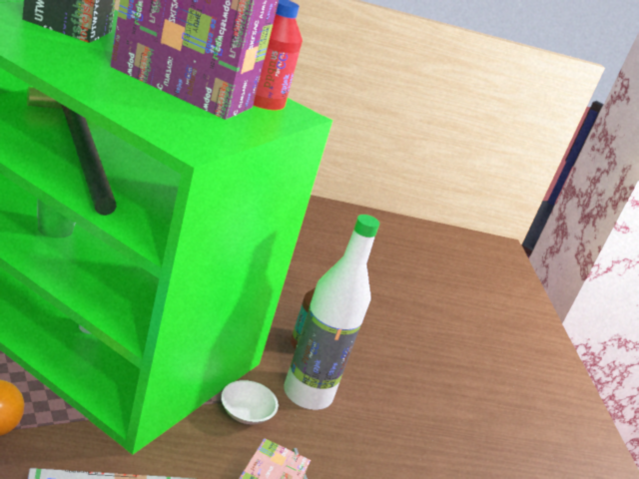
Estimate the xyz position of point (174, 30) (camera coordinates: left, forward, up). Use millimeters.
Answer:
(164, 898, 236)

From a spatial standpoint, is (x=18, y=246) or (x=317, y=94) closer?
(x=18, y=246)

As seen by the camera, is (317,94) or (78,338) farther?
(317,94)

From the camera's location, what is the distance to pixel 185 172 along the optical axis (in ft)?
2.622

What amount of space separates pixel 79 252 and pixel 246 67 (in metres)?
0.363

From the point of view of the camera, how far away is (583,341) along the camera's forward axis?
1.853 m

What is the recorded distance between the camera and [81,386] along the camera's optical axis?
3.427ft

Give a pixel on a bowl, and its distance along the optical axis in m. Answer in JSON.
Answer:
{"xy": [249, 402], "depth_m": 1.119}

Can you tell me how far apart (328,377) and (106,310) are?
1.077ft

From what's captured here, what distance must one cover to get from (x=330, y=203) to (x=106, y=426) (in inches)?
33.05

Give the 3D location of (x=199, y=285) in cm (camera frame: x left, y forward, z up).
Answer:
(13.9, 92.0, -5.4)

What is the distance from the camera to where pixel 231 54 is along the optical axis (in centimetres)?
87.8

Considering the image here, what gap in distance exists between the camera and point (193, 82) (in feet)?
2.993

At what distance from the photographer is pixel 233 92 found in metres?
0.899

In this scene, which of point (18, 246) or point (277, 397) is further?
point (277, 397)

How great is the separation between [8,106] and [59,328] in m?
0.317

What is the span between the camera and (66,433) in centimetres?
99.0

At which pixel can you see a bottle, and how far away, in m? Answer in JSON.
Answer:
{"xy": [280, 58], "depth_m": 0.942}

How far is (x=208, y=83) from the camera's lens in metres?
0.904
